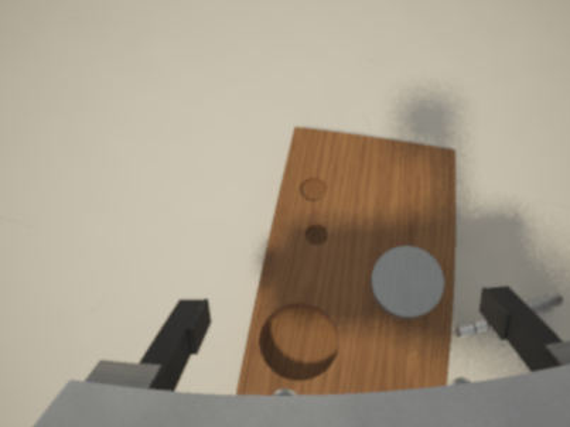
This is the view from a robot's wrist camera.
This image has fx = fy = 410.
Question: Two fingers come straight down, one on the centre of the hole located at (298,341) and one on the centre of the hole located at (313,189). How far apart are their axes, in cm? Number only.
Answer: 8

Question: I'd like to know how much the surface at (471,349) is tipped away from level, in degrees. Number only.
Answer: 0

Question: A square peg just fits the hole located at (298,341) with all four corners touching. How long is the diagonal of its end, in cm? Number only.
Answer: 4

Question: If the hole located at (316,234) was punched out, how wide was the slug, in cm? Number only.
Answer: 1

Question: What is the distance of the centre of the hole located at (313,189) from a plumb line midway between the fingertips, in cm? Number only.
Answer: 8

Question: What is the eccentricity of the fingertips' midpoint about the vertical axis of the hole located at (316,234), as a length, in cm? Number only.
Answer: 5

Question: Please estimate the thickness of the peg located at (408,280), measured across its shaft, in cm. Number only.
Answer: 3

